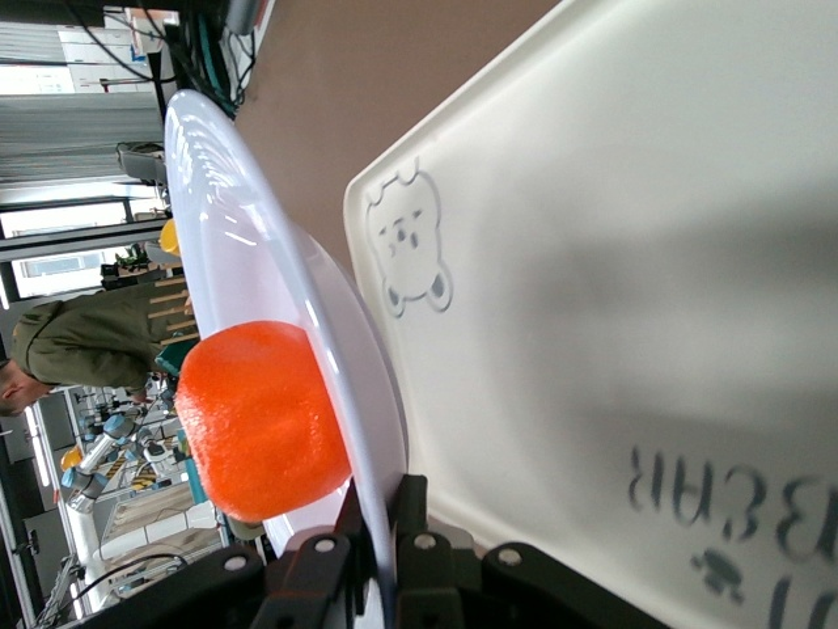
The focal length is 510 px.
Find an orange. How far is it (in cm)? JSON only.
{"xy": [259, 419], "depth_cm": 15.4}
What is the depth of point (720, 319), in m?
0.17
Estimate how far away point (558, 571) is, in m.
0.10
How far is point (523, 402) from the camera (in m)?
0.28
